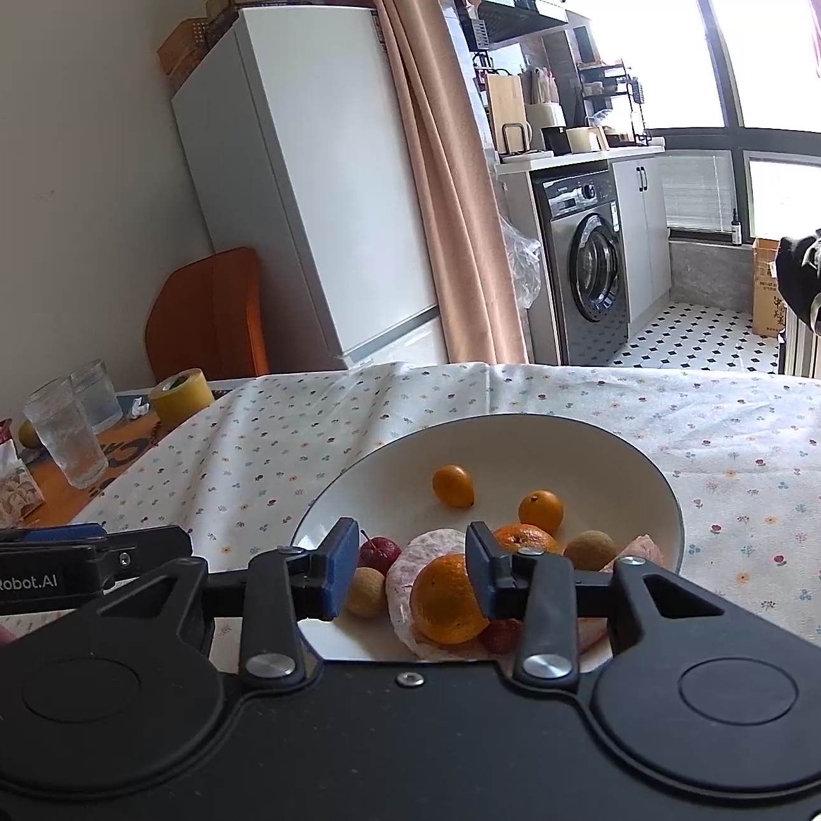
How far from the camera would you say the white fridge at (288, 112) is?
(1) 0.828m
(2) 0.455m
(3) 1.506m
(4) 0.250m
(1)
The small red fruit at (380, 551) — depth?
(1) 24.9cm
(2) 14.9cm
(1)
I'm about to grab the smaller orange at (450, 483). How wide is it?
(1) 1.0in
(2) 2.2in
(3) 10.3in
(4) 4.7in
(1)
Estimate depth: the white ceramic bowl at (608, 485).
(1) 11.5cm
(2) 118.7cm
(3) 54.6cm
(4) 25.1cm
(4)
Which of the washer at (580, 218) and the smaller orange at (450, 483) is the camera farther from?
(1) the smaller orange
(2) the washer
(2)
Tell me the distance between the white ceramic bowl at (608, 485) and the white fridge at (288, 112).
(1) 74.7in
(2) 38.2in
(2)
